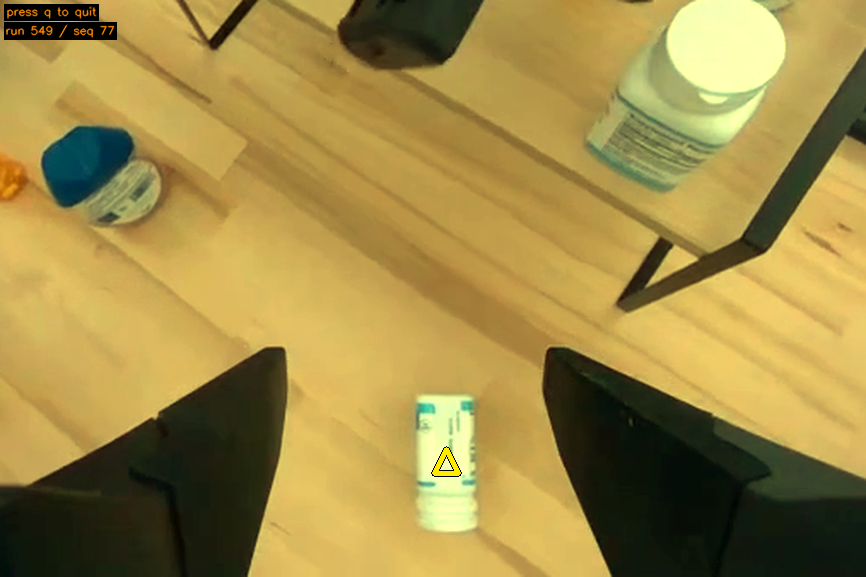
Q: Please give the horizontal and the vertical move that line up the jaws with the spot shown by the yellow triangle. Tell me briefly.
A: 1.5 inches to the right and 6.8 inches down should do it.
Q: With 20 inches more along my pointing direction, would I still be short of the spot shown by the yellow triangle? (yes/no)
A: No.
